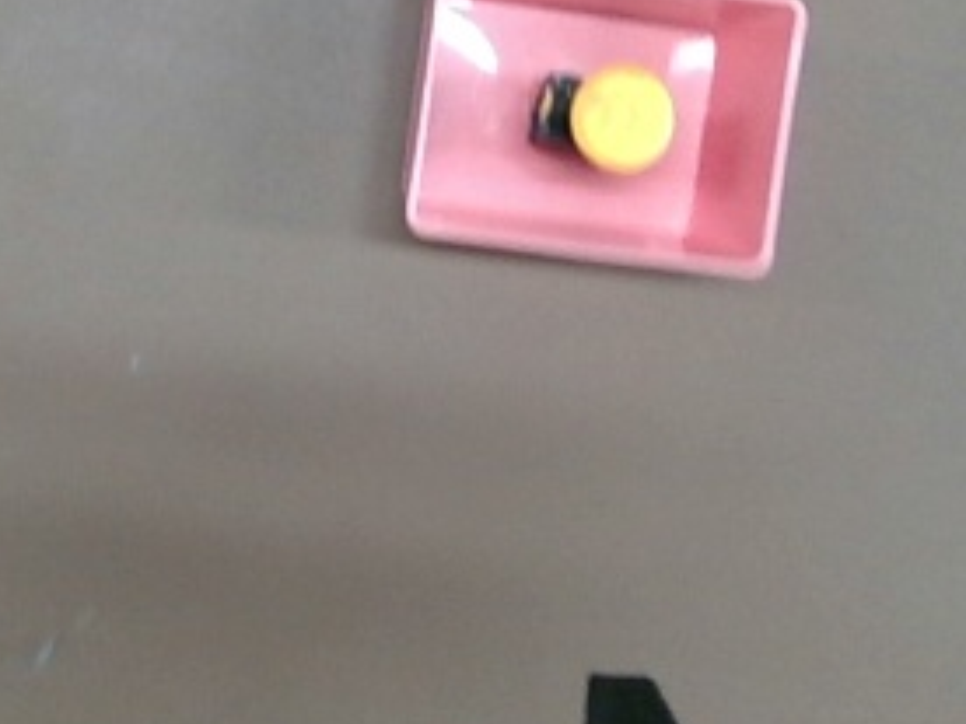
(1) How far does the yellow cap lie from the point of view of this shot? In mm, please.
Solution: approx. 501 millimeters
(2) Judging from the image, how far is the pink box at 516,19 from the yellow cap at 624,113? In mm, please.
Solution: approx. 96 millimeters
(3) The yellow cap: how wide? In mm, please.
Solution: approx. 38 millimeters
